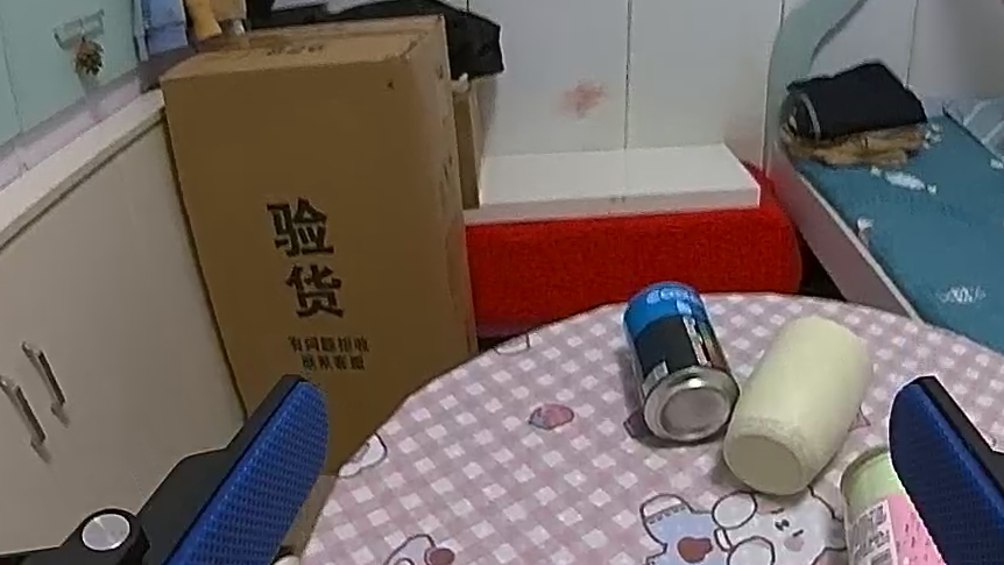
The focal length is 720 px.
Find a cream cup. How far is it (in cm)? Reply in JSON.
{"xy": [798, 405], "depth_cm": 39.9}
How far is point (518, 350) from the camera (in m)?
0.563
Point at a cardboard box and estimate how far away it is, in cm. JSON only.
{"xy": [318, 225], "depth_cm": 107.3}
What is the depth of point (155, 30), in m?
1.036
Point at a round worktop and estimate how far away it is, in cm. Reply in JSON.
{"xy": [493, 551], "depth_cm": 37.5}
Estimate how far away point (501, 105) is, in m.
1.765
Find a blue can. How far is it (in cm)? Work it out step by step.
Pixel: (676, 359)
Endpoints: (634, 370), (725, 357)
Span in the image = √((725 - 634)² + (370 - 357)²) = 92 px
True span ≈ 6.1 cm
Depth = focal length × true span / span in the image = 720 × 6.1 / 92 = 47.7 cm
